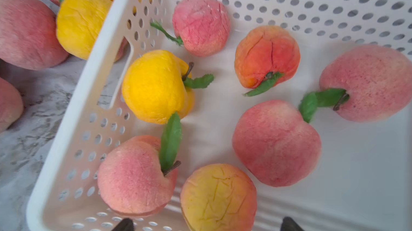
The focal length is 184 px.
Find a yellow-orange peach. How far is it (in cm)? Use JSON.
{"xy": [219, 207], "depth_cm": 14.1}
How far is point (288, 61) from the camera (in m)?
0.179
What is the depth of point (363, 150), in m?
0.206
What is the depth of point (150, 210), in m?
0.152
